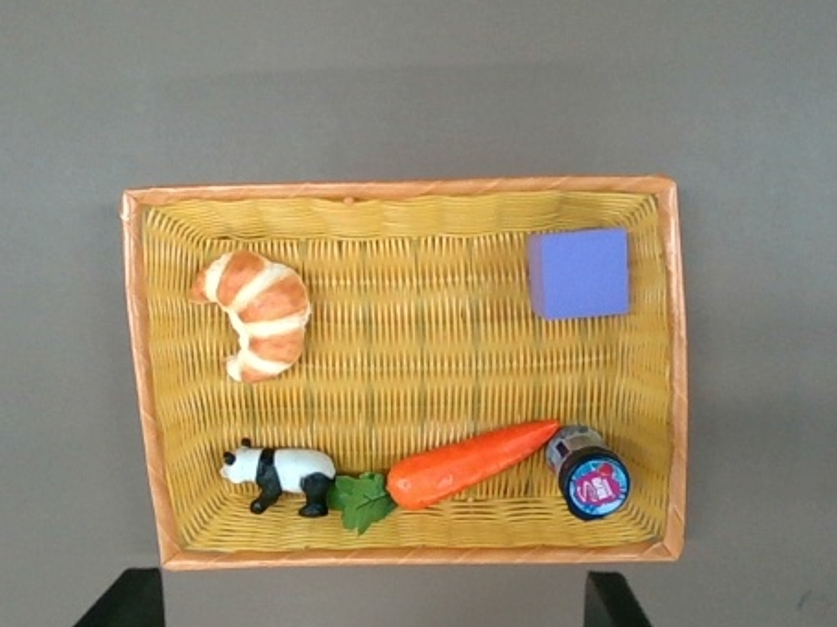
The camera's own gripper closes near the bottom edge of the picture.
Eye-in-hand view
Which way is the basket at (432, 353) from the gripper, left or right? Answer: Right
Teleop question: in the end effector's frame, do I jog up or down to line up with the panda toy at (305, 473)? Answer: Down
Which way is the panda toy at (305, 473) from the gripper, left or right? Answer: Left
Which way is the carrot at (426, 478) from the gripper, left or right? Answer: Right
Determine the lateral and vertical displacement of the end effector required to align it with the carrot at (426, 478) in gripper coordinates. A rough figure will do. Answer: Right: 2cm and down: 8cm
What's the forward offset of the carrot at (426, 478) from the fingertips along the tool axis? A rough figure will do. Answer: 38cm
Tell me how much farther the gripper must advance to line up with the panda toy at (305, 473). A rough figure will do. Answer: 39cm
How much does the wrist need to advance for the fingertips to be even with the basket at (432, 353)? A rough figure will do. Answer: 42cm
